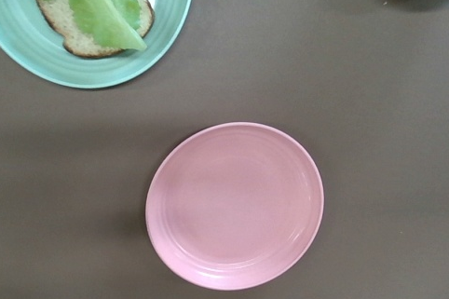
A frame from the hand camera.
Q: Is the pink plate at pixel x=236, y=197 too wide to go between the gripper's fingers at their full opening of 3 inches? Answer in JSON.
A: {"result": true}
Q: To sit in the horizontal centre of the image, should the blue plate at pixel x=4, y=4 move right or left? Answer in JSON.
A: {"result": "right"}
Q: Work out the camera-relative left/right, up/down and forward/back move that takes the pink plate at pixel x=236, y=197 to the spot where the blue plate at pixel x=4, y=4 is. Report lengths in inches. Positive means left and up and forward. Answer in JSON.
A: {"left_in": 8.9, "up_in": 6.9, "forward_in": -3.6}
